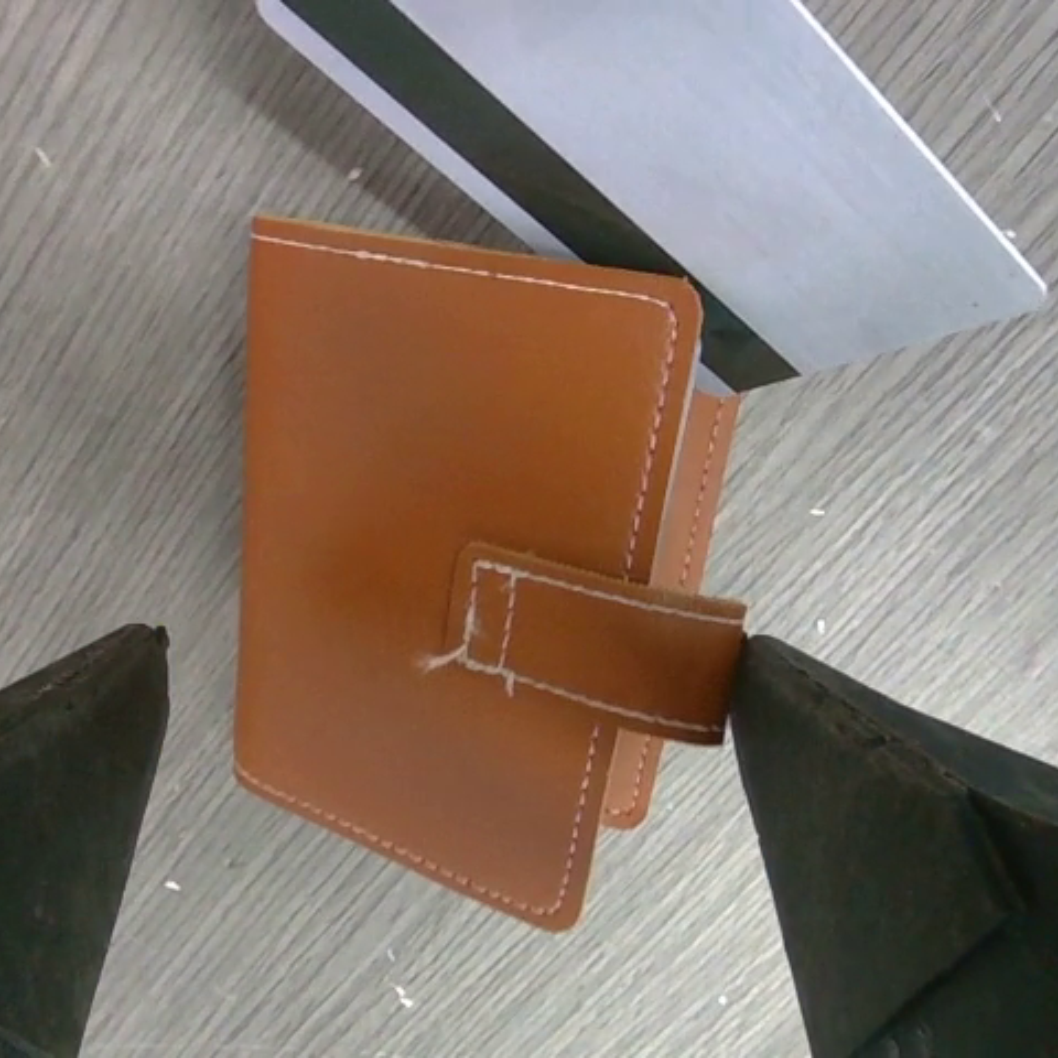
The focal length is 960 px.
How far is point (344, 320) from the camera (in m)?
0.139
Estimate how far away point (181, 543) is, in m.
0.177
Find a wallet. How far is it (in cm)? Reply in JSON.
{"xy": [492, 644], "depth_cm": 14.0}
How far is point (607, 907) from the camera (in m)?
0.205
